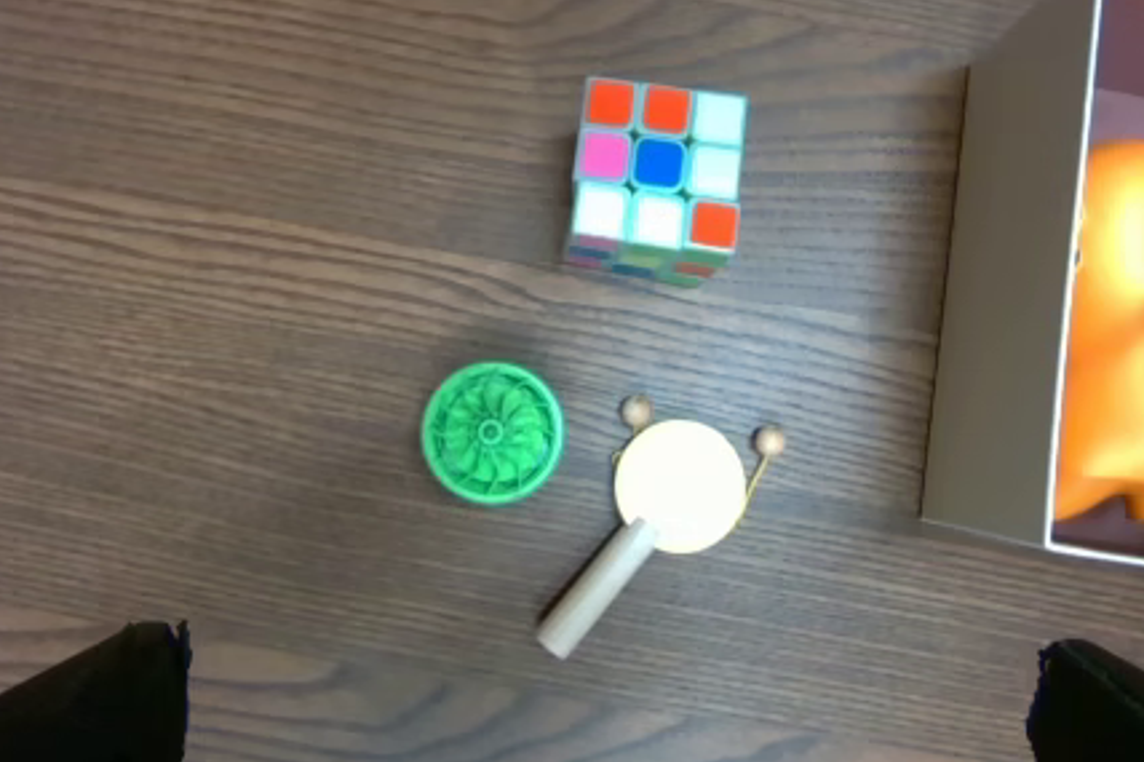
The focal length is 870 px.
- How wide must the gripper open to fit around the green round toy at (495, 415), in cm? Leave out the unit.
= 5.1
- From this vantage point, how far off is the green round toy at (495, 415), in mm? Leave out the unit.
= 315
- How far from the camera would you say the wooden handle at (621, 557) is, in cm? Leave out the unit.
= 32.3
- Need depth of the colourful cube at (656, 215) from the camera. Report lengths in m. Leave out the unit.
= 0.291
